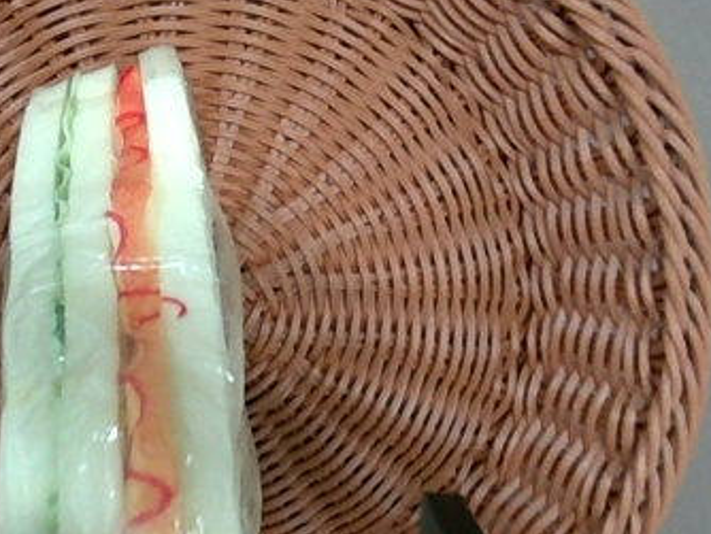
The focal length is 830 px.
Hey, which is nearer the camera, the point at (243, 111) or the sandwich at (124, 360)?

The sandwich at (124, 360) is closest.

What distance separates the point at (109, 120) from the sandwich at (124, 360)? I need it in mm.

Straight line: 65 millimetres.

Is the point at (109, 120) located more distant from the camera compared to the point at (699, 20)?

nope

